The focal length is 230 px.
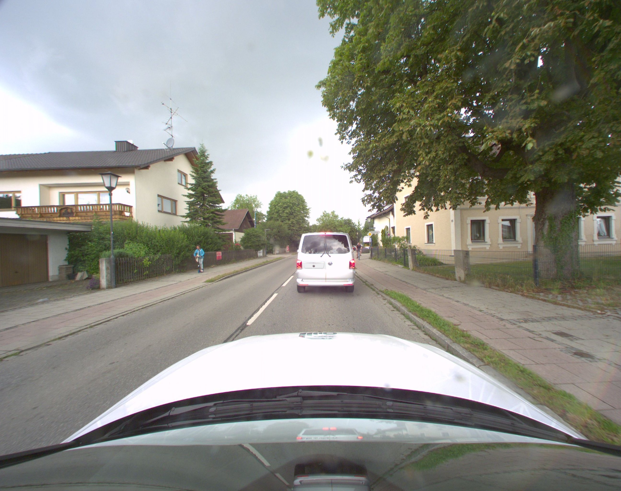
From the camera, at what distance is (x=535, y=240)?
22.2ft

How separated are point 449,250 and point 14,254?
22445 millimetres

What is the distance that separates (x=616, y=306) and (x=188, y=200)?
25.4 meters

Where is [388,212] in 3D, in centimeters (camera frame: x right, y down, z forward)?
(1317, -565, 4163)

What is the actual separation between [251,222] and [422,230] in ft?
128

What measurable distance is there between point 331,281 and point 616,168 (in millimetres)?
6804

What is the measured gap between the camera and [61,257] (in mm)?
12059

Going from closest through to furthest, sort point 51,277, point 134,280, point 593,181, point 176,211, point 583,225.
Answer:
point 593,181 → point 134,280 → point 51,277 → point 583,225 → point 176,211

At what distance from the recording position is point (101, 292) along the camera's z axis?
7936mm

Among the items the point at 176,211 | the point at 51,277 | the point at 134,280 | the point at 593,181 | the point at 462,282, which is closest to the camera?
the point at 593,181

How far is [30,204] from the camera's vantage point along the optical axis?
1564 cm

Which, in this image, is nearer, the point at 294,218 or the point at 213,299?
the point at 213,299

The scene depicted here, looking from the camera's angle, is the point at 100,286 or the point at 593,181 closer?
the point at 593,181

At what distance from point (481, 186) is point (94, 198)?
23.8 m

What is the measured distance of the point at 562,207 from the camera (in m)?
6.31

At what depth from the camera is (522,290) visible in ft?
19.2

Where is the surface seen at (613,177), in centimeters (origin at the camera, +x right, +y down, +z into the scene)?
(628, -139, 489)

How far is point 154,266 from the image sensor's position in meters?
11.2

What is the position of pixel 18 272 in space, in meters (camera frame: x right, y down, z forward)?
(-13.32, 1.27, 10.43)

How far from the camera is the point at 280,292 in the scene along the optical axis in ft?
25.5

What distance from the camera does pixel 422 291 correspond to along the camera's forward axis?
6943 mm

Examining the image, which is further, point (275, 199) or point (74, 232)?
point (275, 199)

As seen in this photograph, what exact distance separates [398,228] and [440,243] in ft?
24.0
